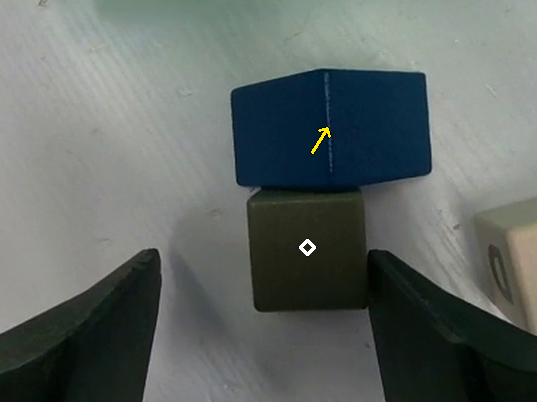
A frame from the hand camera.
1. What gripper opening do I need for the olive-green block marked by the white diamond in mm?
29 mm
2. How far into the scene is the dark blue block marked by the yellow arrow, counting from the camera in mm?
131 mm
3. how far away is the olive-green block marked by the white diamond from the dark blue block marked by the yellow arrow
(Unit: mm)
30 mm
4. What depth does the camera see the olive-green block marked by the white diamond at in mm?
131 mm
